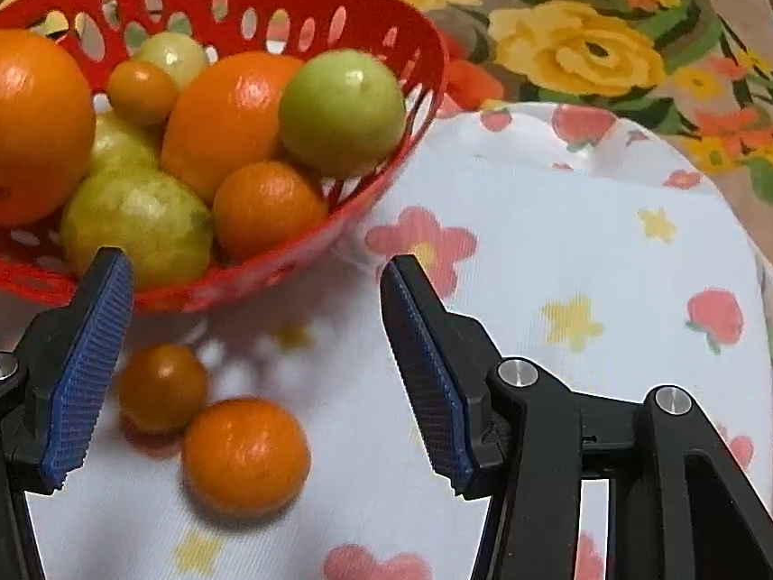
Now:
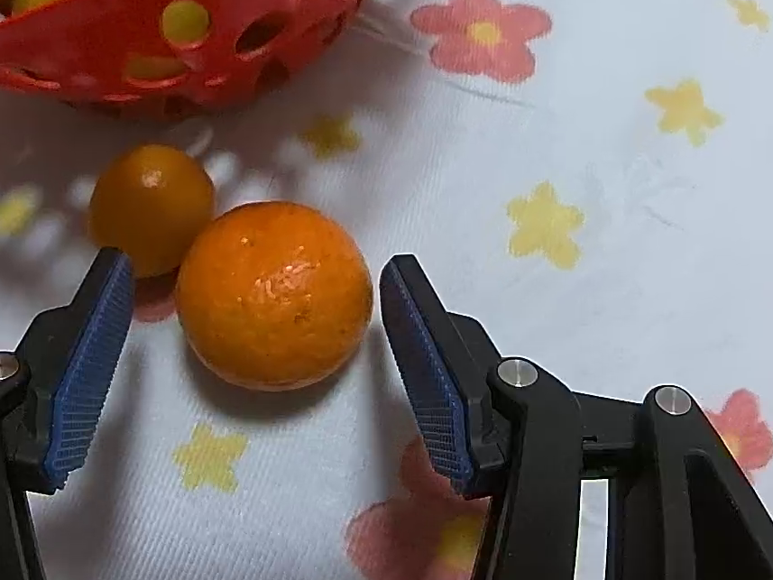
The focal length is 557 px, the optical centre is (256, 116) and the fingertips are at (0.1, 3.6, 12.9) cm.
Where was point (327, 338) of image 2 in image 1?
[280, 482]
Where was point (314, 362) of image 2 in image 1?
[271, 496]
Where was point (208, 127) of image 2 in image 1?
[204, 317]
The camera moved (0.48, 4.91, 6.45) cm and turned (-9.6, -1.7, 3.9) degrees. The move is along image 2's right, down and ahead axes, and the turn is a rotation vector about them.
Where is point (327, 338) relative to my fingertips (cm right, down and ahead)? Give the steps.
Match in image 1: (280, 482)
Lens distortion: too large to triangulate
Estimated depth ≈ 11.0 cm
Right of the camera ≈ 1.5 cm
Down from the camera ≈ 4.7 cm
From the fingertips = (right, down, depth) − fingertips = (1.5, 4.7, 11.0) − (0.1, 3.6, 12.9) = (1.4, 1.1, -1.9) cm
Between the fingers? yes
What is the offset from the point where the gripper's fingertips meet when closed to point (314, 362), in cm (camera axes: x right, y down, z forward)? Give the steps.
Match in image 1: (271, 496)
Lens distortion: too large to triangulate
Estimated depth ≈ 11.0 cm
Right of the camera ≈ 1.2 cm
Down from the camera ≈ 5.2 cm
From the fingertips = (right, down, depth) − fingertips = (1.2, 5.2, 11.0) − (0.1, 3.6, 12.9) = (1.1, 1.6, -1.9) cm
Between the fingers? maybe
